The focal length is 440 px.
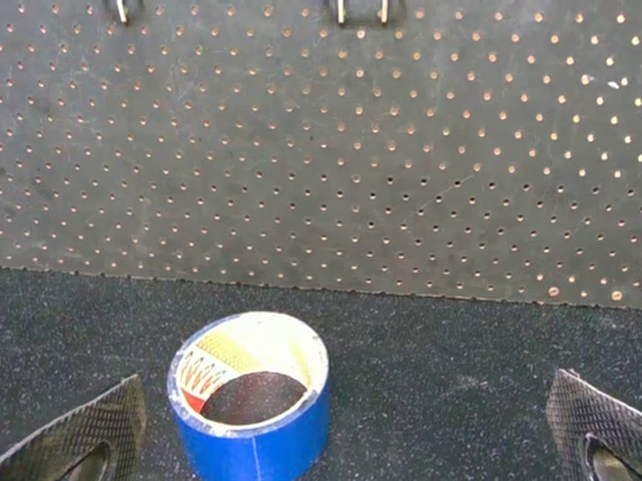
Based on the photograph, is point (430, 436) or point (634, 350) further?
point (634, 350)

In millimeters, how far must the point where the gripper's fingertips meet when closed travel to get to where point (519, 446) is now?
207

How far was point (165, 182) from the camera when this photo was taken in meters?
0.372

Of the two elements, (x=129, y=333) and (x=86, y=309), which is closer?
(x=129, y=333)

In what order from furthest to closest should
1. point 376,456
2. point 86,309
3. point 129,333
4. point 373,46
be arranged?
1. point 86,309
2. point 129,333
3. point 373,46
4. point 376,456

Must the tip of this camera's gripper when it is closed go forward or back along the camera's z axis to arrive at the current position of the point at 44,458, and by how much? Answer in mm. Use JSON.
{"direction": "back", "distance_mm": 31}

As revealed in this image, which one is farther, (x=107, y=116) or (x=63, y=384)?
(x=107, y=116)

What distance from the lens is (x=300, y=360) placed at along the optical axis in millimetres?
282

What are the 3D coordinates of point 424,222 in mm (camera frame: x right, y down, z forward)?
(83, -14, 346)

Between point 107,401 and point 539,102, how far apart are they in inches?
12.19

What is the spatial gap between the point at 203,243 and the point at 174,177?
0.063m

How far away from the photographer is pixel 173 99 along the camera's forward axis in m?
0.339

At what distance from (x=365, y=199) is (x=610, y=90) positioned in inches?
7.27

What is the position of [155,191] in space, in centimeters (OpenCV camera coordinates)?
(-13.8, -4.1, 37.8)

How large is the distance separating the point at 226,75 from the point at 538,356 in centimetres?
30.6

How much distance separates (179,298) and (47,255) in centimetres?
14.7

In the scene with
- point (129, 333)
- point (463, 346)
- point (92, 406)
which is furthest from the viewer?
point (129, 333)

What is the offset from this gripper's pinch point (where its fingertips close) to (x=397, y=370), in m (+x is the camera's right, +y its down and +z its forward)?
(0.048, 0.060, 0.205)

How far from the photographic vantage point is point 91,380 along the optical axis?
308 mm

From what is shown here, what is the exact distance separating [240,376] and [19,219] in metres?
0.270

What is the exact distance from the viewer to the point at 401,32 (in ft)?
0.950

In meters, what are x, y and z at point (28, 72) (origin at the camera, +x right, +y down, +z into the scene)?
(-0.225, -0.130, 0.353)

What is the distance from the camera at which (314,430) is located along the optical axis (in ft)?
0.769

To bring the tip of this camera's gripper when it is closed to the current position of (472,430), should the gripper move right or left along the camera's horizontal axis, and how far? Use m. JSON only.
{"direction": "right", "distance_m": 0.086}

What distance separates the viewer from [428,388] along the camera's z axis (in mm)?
289

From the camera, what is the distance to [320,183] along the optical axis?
347mm

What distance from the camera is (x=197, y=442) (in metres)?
0.222
